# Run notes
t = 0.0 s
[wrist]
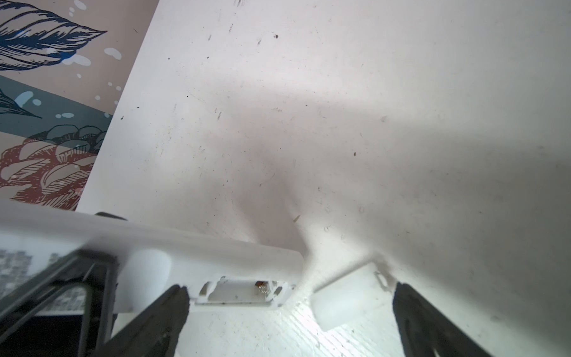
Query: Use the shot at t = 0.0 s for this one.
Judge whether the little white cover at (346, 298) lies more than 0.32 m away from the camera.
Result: no
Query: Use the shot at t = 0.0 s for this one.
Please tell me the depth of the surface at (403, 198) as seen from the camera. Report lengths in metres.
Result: The estimated depth of the surface at (403, 198) from the camera is 0.153 m.
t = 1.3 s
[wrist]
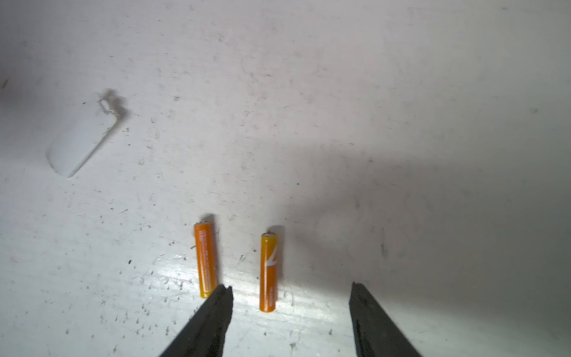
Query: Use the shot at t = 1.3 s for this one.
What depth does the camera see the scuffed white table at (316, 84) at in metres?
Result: The depth at the scuffed white table at (316, 84) is 0.141 m.
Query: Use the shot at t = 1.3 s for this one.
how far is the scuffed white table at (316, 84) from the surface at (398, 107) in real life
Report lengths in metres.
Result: The distance separating the surface at (398, 107) and the scuffed white table at (316, 84) is roughly 0.055 m.
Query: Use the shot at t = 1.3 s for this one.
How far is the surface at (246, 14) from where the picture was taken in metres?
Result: The distance between the camera and the surface at (246, 14) comes out to 0.148 m.
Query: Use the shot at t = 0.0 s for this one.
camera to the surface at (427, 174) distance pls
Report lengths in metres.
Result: Looking through the camera, the surface at (427, 174) is about 0.148 m away.
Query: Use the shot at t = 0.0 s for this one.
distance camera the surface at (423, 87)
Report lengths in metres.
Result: In camera coordinates, the surface at (423, 87) has a depth of 0.157 m.
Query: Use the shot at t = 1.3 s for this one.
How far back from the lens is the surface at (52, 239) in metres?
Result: The distance from the camera to the surface at (52, 239) is 0.158 m.
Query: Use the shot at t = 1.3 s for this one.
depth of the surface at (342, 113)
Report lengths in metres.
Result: The estimated depth of the surface at (342, 113) from the camera is 0.139 m.
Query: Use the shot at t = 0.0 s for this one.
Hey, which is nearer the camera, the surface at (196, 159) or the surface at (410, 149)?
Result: Between the surface at (196, 159) and the surface at (410, 149), the lens is nearest to the surface at (410, 149).
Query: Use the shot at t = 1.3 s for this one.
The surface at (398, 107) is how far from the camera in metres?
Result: The surface at (398, 107) is at a depth of 0.136 m.
